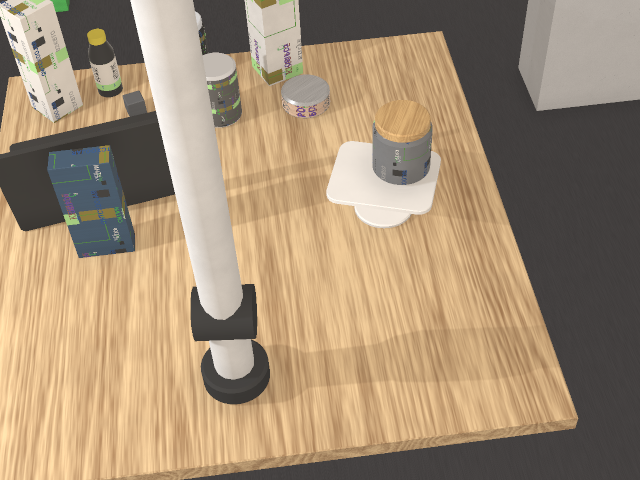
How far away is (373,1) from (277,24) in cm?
161.1

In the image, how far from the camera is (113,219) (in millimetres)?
1377

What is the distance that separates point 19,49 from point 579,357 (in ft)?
4.548

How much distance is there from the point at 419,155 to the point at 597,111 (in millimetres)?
1535

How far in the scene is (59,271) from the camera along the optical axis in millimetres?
1415

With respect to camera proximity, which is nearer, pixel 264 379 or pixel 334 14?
pixel 264 379

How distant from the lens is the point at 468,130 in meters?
1.588

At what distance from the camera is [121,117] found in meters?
1.647

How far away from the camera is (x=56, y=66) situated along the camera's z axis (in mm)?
1583

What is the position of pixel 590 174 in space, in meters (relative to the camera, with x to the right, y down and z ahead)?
(0.739, -0.179, 2.552)

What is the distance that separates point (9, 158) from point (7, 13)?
0.320 metres

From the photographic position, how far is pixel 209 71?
1546 mm

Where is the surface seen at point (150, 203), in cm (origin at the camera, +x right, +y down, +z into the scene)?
(-27.3, -5.9, 150.3)

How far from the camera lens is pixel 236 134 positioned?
1.605 metres

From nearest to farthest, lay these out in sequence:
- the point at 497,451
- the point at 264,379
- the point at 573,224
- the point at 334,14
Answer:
the point at 264,379 < the point at 497,451 < the point at 573,224 < the point at 334,14

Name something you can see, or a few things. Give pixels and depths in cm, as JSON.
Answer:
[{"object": "block", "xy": [134, 103], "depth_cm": 162.4}, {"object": "jar", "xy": [401, 142], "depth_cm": 133.9}]

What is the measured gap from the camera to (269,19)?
158.7cm

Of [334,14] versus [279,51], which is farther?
[334,14]
